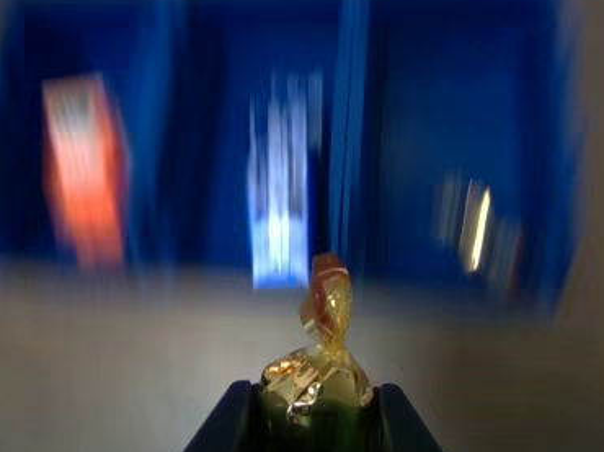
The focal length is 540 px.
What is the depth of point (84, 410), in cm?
29.0
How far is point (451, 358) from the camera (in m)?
0.277
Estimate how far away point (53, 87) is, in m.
0.321
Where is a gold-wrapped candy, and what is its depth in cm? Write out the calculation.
Pixel: (317, 394)
Edge pixels: (262, 386), (365, 375)
Size in pixels = √((365 - 262)² + (386 - 375)²) = 104 px
True size ≈ 1.7 cm
Distance from the camera = focal length · true size / size in pixels = 540 · 1.7 / 104 = 8.8 cm
